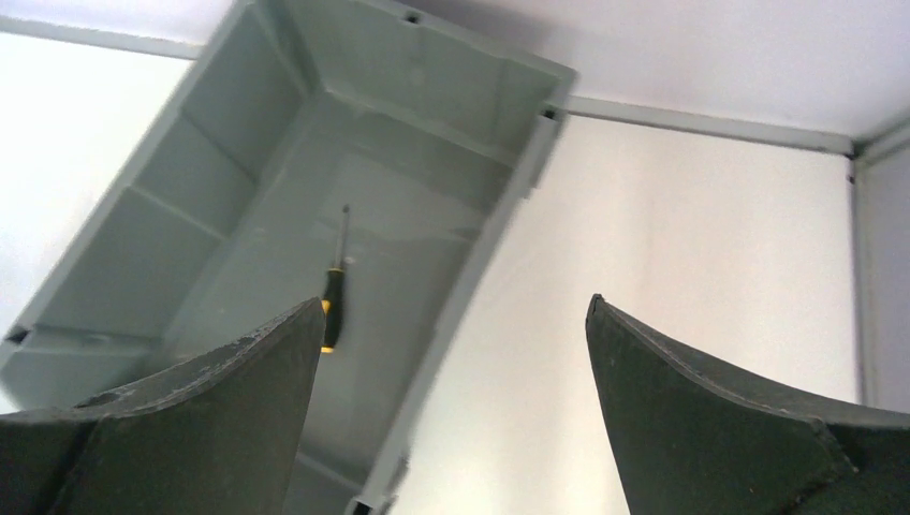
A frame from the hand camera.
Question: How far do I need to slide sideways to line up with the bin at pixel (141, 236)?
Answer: About 26.3 centimeters left.

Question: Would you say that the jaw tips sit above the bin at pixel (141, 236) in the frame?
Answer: No.

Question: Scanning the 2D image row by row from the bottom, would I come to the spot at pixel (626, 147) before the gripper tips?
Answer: No.

